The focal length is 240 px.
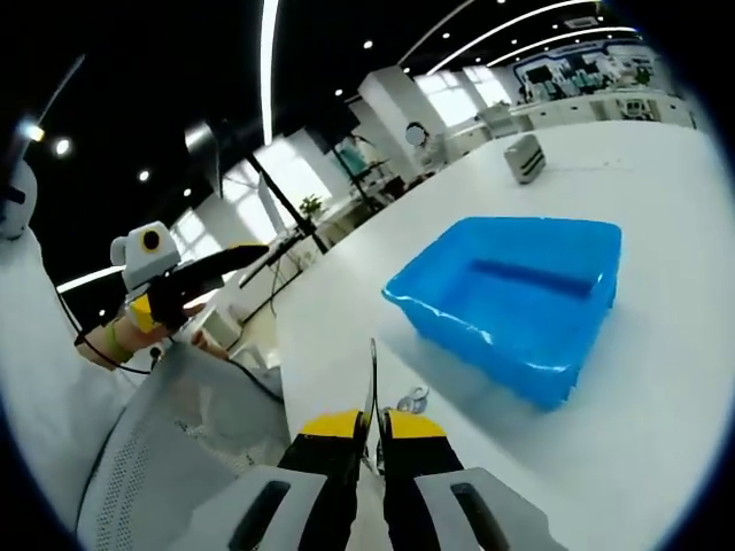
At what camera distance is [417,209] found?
22.06 inches

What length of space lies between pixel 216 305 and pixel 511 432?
478.9cm

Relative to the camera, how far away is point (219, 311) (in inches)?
147.29

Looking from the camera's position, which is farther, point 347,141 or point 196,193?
point 196,193

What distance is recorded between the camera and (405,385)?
0.18 meters

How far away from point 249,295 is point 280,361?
426.0cm

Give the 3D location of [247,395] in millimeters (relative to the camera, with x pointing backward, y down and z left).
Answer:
(-241, 118, 144)

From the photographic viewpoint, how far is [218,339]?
3.45 metres

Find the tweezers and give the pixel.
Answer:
(372,379)

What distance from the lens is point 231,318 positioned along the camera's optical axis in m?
3.93

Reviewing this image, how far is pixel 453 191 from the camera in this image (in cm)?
52.5

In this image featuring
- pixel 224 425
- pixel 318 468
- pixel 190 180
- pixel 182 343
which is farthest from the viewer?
pixel 190 180

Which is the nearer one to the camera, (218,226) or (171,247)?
(171,247)

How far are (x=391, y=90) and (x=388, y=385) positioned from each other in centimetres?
436.1

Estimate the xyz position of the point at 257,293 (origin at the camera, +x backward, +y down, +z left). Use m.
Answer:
(-4.107, -0.025, 2.056)

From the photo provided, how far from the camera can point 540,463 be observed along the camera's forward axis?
0.258ft

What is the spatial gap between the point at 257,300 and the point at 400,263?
4.32 metres

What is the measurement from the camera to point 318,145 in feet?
6.01
